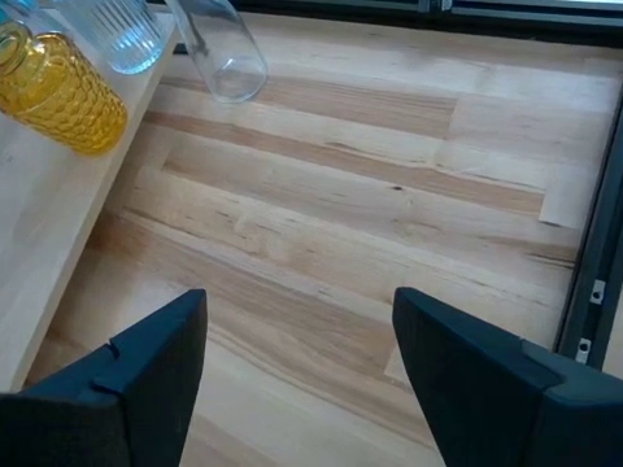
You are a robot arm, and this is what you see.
- I need to know whether the amber-yellow vase is less than 0.14 m from the hand's fingertips. Return a boolean.
- False
